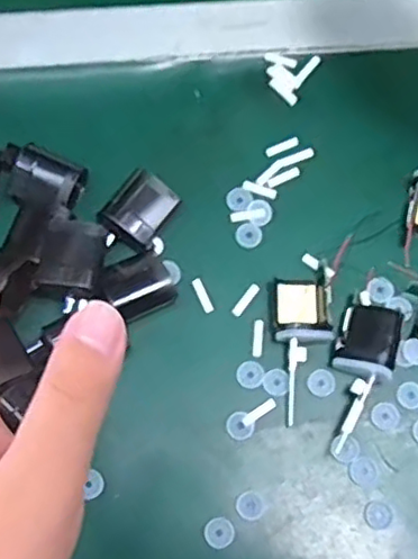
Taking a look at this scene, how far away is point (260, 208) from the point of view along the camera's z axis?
1.534ft

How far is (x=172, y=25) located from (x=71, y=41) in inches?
2.92

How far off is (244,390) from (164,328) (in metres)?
0.06

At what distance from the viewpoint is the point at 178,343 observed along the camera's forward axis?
434 millimetres

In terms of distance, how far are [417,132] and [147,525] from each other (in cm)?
32.1

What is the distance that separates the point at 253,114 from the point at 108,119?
0.10 metres

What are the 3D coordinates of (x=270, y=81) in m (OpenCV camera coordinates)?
(0.043, -0.140, 0.503)

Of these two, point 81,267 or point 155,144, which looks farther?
point 155,144

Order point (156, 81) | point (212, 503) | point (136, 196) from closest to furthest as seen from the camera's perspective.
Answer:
point (212, 503) < point (136, 196) < point (156, 81)

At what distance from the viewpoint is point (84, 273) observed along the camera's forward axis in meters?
0.41

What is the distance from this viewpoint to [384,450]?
1.371 ft

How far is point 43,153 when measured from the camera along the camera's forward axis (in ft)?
1.51

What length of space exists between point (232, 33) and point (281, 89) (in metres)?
0.06

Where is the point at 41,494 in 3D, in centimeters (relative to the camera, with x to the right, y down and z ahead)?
(-5.0, 6.4, 20.2)

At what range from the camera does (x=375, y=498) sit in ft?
1.33

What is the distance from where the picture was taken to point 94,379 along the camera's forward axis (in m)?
0.21

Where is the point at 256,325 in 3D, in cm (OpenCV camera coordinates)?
(3.0, 3.0, 44.2)

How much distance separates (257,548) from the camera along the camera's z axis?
0.39m

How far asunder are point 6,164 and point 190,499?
24.7 cm

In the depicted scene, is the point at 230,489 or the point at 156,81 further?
the point at 156,81

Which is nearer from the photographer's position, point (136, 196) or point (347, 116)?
point (136, 196)

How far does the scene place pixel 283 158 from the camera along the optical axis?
1.575ft

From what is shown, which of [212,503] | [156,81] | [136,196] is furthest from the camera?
[156,81]
